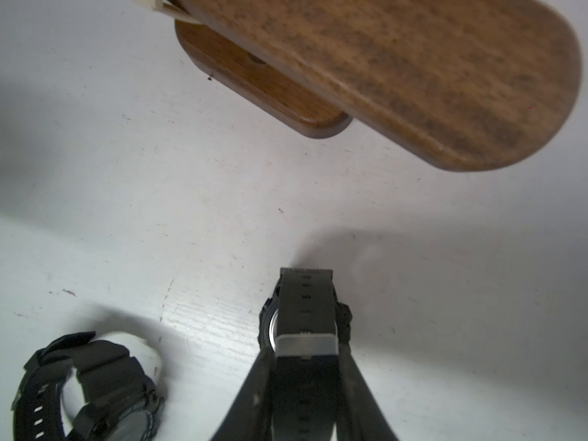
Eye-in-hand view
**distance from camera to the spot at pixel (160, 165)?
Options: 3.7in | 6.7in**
6.7in

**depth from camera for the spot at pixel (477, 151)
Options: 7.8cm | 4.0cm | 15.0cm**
7.8cm

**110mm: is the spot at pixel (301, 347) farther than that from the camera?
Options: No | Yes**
No

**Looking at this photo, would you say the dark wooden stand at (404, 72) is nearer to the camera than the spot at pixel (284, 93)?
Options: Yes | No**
Yes

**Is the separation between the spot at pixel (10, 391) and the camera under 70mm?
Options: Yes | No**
No

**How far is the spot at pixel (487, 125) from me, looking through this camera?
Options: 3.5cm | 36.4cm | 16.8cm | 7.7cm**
7.7cm

